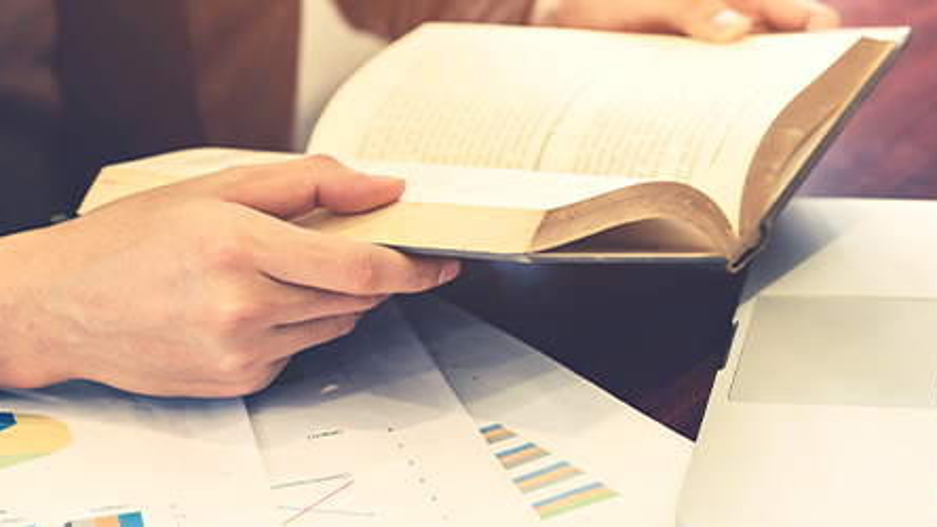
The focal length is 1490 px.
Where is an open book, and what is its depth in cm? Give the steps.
Location: (575, 138)
Opposite edges: (100, 176), (866, 93)
Apparent size = √((866 − 100)² + (176 − 93)²) = 770 px
Real size ≈ 31.9 cm
Distance = focal length × real size / apparent size = 1490 × 31.9 / 770 = 61.7 cm
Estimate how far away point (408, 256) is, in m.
0.520
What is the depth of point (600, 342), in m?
0.592
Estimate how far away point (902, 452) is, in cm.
47.7
